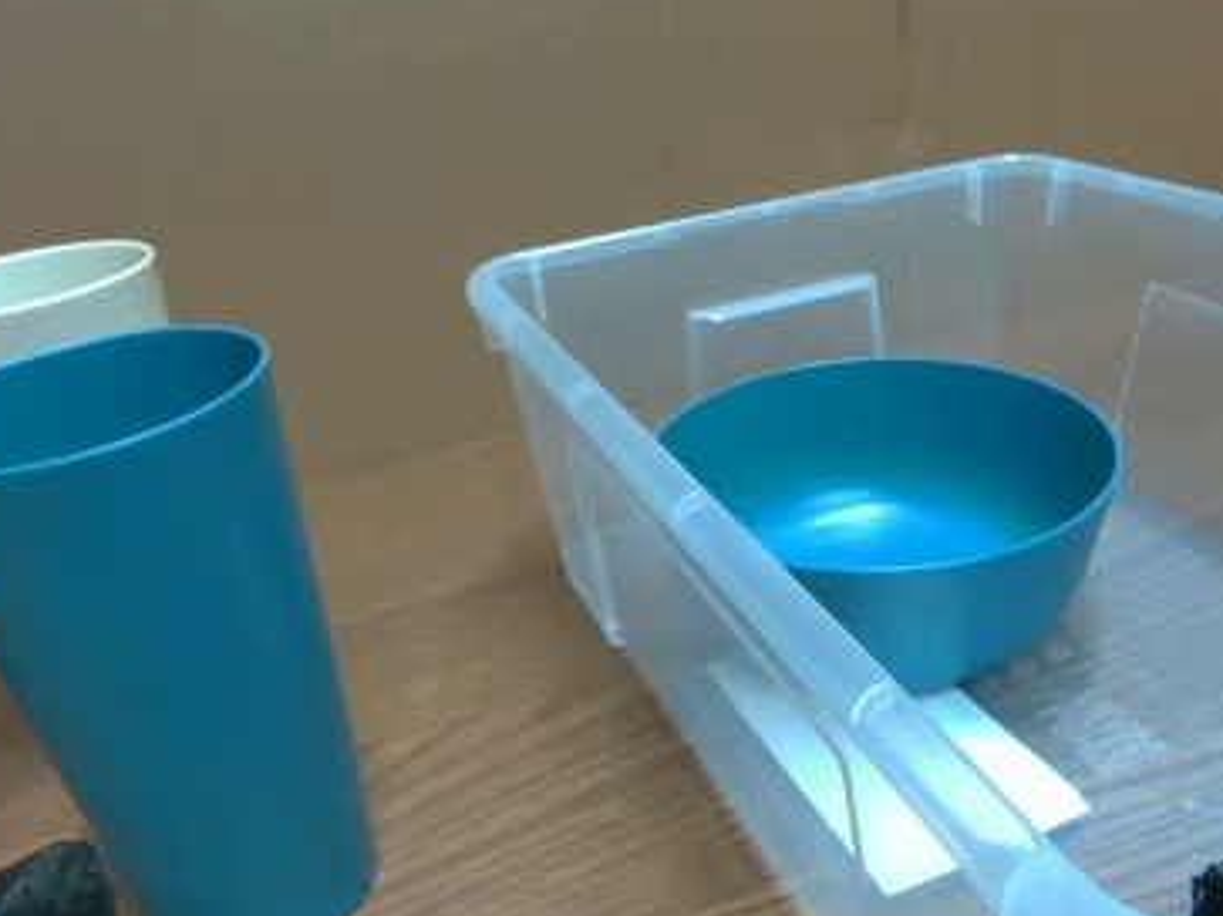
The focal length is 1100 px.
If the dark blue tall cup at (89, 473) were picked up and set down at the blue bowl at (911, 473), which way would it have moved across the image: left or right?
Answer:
Right
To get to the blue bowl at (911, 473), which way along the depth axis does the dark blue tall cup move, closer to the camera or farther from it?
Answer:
Farther
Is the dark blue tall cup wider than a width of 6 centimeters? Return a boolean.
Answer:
True
